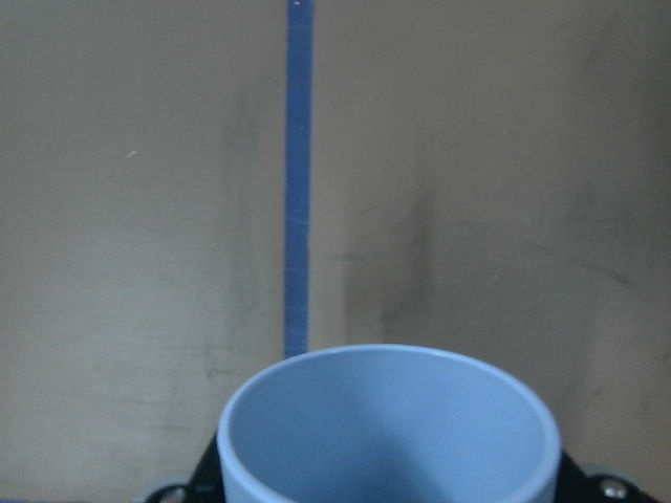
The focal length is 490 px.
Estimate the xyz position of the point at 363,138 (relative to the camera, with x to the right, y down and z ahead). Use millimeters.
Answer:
(10, -45, 190)

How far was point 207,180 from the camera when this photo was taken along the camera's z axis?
19.4 centimetres

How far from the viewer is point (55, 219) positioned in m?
0.198

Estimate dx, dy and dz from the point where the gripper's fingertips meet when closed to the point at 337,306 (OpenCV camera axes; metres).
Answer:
(-0.012, -0.036, 0.039)

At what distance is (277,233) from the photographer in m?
0.196

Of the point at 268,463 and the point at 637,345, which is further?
the point at 637,345

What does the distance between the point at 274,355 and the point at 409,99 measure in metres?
0.117

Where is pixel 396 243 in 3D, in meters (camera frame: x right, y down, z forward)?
(0.024, -0.004, 0.195)

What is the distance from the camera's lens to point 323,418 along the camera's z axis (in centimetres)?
15.1

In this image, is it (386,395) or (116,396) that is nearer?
(386,395)

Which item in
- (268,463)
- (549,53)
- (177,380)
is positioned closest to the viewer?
(268,463)

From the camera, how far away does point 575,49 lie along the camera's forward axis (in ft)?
0.601

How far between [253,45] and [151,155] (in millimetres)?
59

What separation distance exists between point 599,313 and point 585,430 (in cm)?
5.0

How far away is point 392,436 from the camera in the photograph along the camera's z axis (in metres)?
0.153

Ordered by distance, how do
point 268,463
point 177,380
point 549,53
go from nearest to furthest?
point 268,463 < point 549,53 < point 177,380

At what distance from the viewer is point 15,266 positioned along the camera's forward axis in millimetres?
201

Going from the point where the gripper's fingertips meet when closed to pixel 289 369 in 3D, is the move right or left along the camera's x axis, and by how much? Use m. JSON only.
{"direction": "left", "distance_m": 0.027}

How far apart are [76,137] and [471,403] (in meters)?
0.177

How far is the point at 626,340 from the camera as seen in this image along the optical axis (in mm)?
197

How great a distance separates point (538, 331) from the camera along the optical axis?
198 mm

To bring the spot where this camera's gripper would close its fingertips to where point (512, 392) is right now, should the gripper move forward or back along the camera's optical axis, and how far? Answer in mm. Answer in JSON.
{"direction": "back", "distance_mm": 23}

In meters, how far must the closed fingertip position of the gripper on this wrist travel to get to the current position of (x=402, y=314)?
0.052

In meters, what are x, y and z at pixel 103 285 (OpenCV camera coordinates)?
(-0.096, 0.013, 0.201)

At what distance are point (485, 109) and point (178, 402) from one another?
0.568ft

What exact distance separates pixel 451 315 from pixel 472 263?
0.023 meters

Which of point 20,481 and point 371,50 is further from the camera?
point 20,481
